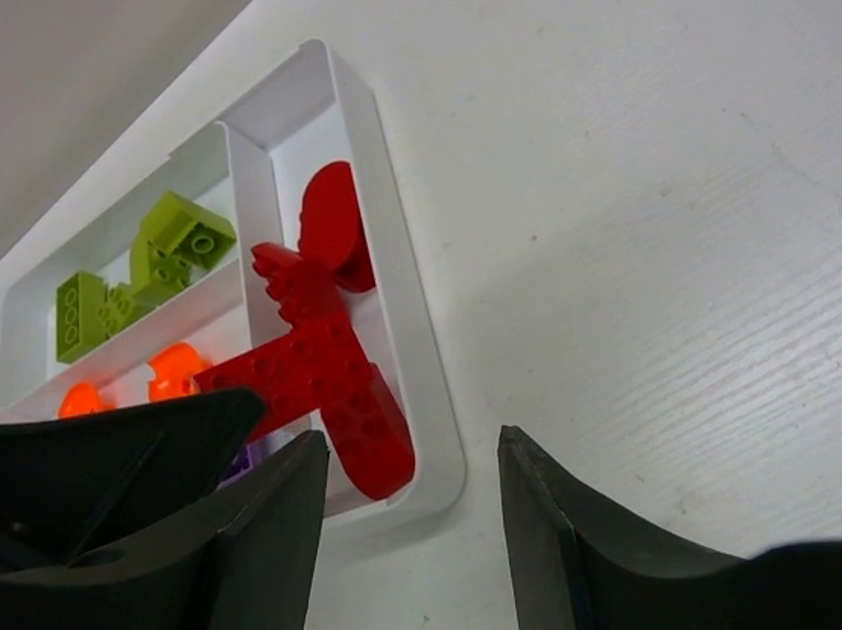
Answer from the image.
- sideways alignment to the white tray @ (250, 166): 10.6 cm to the left
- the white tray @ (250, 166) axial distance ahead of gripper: 24.8 cm
